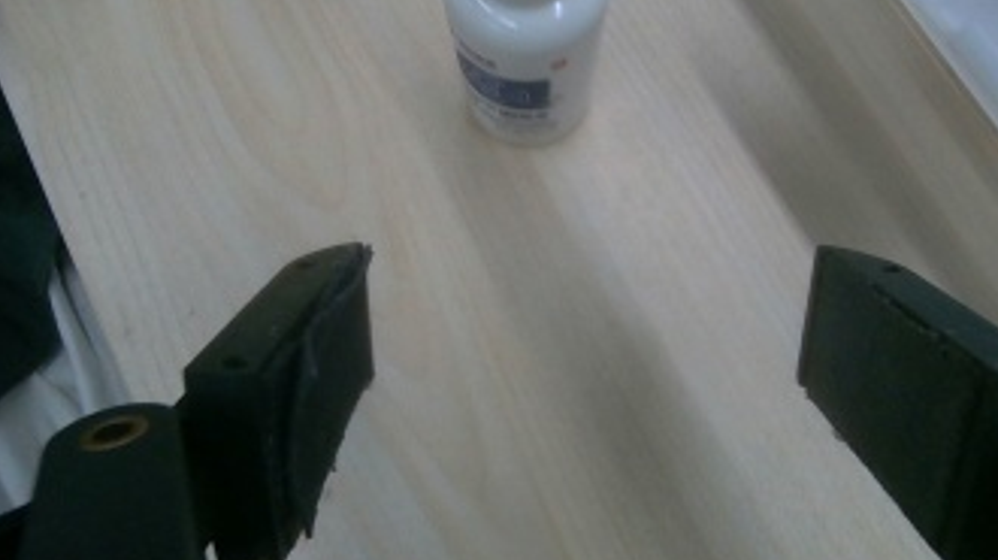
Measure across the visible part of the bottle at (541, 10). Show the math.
Real size ≈ 3.0 cm
Opposite edges: (446, 10), (603, 10)
Size in the image = 603 - 446 = 157 px
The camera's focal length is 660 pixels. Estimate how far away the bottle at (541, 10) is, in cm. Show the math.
Distance from the camera = focal length · real size / size in the image = 660 · 3.0 / 157 = 12.6 cm
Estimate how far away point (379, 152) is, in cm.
16.5
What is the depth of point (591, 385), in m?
0.153
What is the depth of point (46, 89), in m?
0.170
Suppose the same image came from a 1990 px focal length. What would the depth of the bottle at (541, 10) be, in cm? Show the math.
Distance from the camera = focal length · real size / size in the image = 1990 · 3.0 / 157 = 38.0 cm
